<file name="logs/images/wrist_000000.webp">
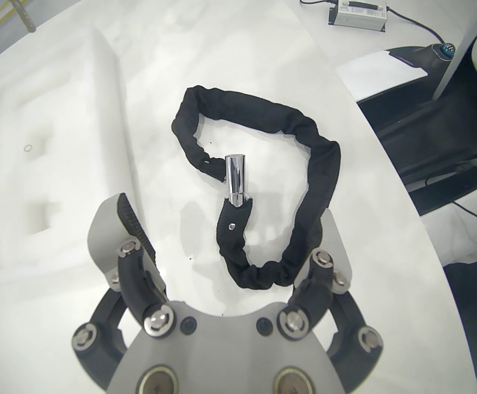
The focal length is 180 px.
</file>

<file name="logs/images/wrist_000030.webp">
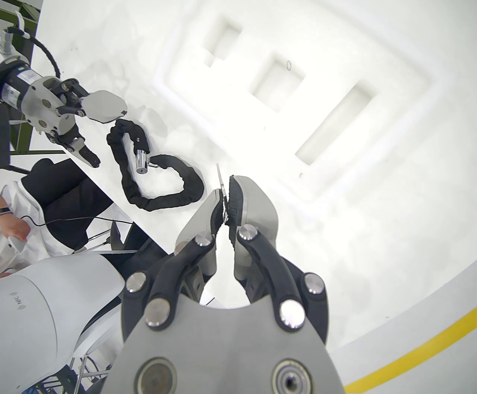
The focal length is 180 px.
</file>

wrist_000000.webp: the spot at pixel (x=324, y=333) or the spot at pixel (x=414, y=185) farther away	The spot at pixel (x=414, y=185).
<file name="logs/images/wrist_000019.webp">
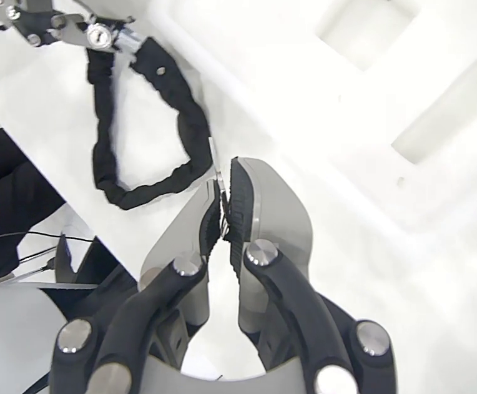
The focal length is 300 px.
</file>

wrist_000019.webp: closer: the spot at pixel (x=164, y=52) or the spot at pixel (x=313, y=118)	The spot at pixel (x=313, y=118).
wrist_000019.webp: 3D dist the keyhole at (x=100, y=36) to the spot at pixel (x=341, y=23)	0.181 m.
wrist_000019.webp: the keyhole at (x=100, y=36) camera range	0.219 m.
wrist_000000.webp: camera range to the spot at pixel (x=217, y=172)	0.181 m.
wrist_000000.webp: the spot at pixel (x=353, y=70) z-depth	0.444 m.
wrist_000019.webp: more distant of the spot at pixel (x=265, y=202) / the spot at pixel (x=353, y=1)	The spot at pixel (x=353, y=1).
